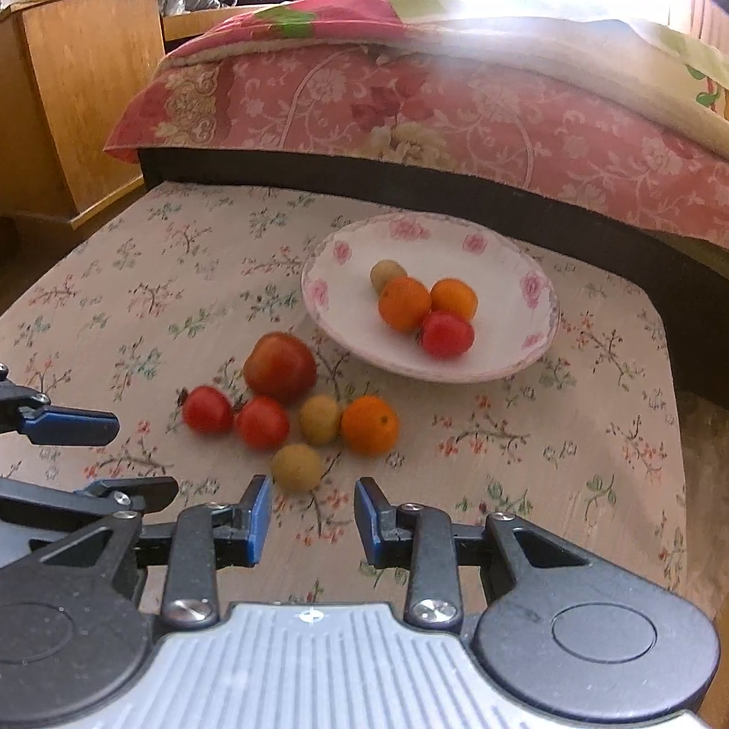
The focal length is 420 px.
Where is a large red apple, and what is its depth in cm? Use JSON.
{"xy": [280, 368], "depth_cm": 23.9}
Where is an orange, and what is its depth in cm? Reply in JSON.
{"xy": [370, 426], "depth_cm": 22.0}
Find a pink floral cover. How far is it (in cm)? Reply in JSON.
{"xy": [321, 92], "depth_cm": 34.0}
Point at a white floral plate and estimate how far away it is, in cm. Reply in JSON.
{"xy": [517, 317], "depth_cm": 27.6}
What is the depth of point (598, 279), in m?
0.314
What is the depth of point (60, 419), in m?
0.164
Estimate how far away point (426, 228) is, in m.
0.330
